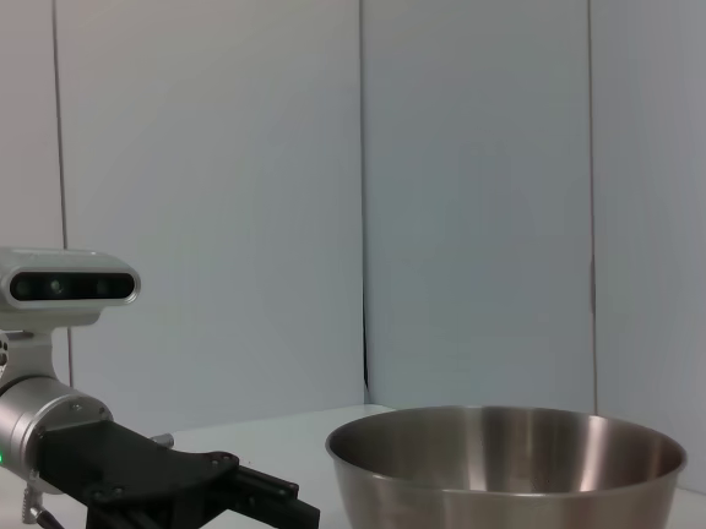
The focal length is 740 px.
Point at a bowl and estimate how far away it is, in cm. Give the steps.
Pixel: (454, 523)
Opposite edges: (342, 497), (672, 497)
Size in the image = 672 - 342 = 330 px
True size: about 18.5 cm
Depth = focal length * true size / size in the image = 740 * 18.5 / 330 = 41.5 cm
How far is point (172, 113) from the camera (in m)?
0.885
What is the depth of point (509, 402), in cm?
82.2
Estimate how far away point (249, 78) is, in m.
0.932
